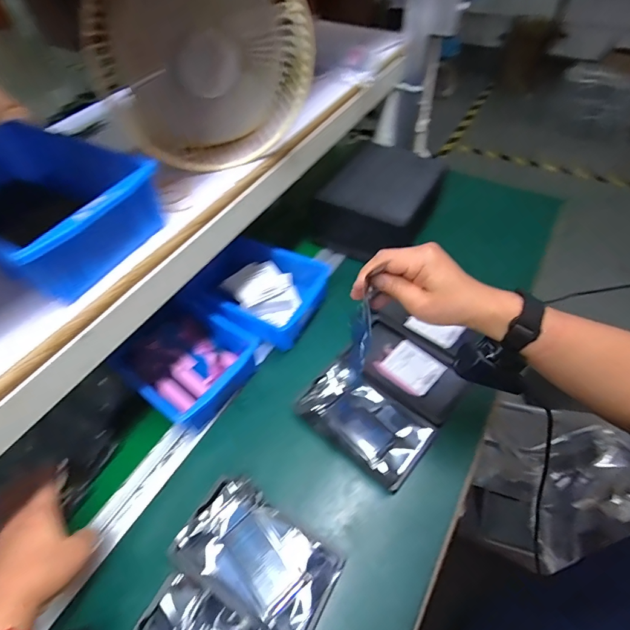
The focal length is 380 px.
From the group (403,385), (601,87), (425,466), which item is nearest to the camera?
(425,466)

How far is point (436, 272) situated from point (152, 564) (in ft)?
1.372

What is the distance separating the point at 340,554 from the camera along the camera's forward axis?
1.292ft

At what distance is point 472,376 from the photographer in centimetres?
37.1

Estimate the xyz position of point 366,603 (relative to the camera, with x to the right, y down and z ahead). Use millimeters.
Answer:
(49, 277, 368)

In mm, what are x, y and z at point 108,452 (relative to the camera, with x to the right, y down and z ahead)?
(-242, 161, 449)

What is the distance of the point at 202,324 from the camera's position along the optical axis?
0.532m

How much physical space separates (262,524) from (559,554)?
22.44 inches

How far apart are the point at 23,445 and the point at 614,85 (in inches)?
104.81

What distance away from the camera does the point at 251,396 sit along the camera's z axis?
0.512m

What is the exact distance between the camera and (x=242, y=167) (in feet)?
1.409

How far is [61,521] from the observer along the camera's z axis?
35.7 cm

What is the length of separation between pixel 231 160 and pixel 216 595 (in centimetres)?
44.6

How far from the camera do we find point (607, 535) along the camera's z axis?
2.255ft

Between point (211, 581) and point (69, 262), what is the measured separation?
0.324m

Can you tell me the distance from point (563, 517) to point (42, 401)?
84.1cm

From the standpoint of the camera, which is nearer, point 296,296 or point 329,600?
point 329,600

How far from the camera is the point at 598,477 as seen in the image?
0.665 metres

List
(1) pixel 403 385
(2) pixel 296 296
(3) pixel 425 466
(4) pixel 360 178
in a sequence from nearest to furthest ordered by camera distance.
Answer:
1. (3) pixel 425 466
2. (1) pixel 403 385
3. (2) pixel 296 296
4. (4) pixel 360 178

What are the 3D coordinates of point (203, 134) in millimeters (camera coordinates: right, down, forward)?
(-148, -239, 508)

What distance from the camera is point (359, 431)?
0.469m

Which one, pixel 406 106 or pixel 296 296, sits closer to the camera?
pixel 296 296

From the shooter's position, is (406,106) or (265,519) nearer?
(265,519)
